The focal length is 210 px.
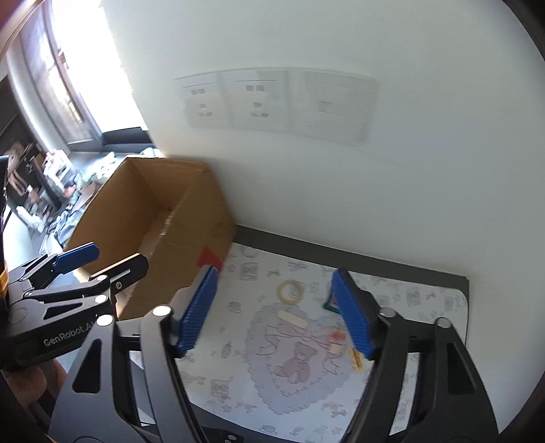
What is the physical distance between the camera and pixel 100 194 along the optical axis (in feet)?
1.142

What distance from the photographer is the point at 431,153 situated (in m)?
0.189

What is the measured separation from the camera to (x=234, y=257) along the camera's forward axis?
45.4 cm

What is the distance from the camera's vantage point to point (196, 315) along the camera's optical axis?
76mm

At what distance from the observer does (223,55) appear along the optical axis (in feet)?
0.596

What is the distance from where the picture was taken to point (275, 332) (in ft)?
1.179

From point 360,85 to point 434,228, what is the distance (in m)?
0.267

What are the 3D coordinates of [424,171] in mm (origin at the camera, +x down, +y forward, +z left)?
(-61, 212, -197)

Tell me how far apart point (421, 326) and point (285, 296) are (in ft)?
1.166

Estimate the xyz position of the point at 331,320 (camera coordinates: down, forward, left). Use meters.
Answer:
(0.193, 0.353, -0.113)

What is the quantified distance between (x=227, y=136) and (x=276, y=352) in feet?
1.253

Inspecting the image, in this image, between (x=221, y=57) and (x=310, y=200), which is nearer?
(x=221, y=57)

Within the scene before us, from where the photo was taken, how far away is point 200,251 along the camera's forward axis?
1.134ft

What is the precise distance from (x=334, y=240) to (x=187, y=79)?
38.5 cm

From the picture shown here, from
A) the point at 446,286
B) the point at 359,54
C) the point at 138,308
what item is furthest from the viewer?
the point at 446,286

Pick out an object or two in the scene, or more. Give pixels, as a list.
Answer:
- tape ring (290, 291)

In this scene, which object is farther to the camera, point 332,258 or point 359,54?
point 332,258

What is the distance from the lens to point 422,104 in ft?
0.494
